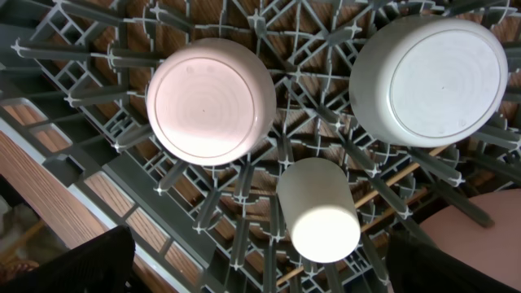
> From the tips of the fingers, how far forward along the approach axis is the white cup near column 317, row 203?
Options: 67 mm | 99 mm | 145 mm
99 mm
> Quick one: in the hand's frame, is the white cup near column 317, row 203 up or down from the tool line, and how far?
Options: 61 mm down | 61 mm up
61 mm down
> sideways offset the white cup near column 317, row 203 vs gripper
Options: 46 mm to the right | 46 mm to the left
46 mm to the right
